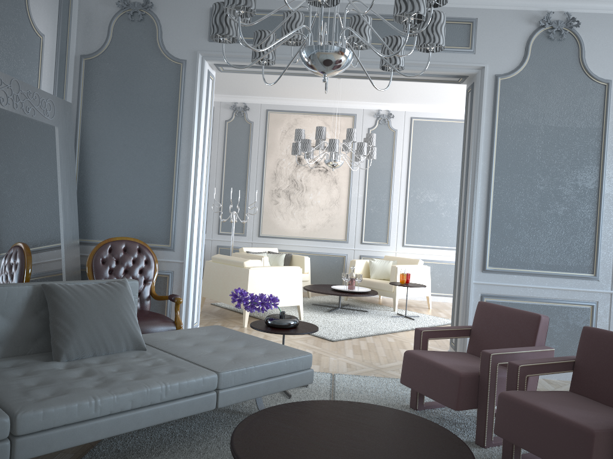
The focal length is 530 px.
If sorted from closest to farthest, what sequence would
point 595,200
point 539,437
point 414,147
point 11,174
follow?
point 539,437 → point 11,174 → point 595,200 → point 414,147

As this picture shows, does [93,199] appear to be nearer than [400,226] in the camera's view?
Yes

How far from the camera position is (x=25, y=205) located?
3.31m

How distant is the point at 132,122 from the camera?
402 centimetres

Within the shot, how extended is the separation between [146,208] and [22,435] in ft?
8.07

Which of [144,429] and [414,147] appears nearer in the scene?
[144,429]

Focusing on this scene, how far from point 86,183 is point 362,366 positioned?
8.16 feet

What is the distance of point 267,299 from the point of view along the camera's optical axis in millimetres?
3133

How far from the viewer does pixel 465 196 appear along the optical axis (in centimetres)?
396

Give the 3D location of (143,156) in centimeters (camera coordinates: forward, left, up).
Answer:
(401, 123, 48)

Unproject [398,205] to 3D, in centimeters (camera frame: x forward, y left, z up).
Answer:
(752, -130, 20)

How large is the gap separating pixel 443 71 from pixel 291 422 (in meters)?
2.83

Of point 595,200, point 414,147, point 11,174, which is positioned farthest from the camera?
point 414,147

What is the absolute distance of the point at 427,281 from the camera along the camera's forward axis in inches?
266

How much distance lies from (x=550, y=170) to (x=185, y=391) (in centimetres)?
302

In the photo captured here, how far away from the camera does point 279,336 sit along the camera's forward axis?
4.65m

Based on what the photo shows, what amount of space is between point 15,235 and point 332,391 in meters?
2.14

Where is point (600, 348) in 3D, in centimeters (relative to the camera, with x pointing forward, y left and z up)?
(239, -132, -58)

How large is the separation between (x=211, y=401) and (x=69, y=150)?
2.47 metres

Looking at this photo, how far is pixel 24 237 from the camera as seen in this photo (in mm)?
3291

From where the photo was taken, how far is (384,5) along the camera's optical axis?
12.8 ft

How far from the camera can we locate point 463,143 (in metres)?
4.11

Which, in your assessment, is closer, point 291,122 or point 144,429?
point 144,429
